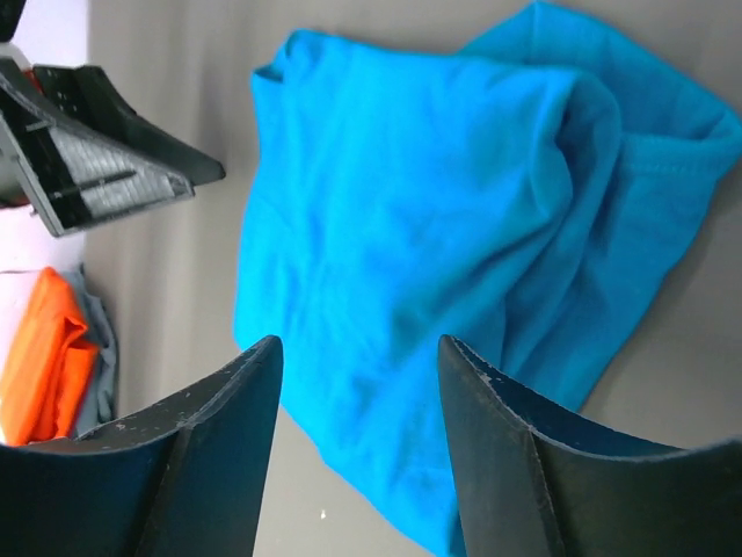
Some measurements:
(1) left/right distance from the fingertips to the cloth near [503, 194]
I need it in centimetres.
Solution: Right by 4.7 cm
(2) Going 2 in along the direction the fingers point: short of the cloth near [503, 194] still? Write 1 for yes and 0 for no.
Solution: 0
